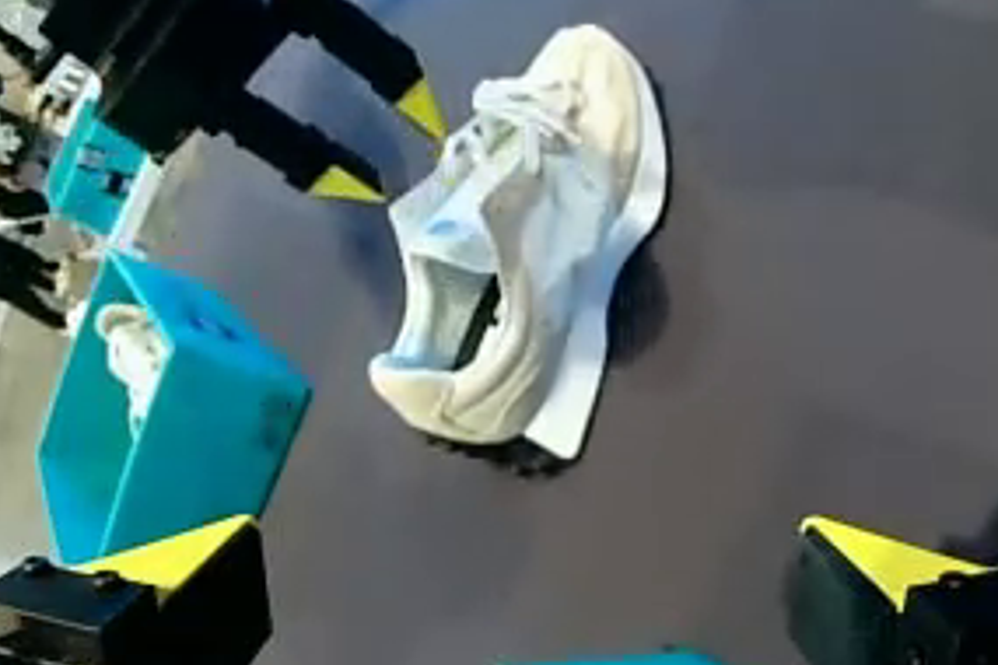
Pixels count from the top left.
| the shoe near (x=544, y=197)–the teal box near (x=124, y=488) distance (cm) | 43.0 |
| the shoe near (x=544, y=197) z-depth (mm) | 399 |
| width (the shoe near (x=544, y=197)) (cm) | 13.0 |
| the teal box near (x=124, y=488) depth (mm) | 525 |
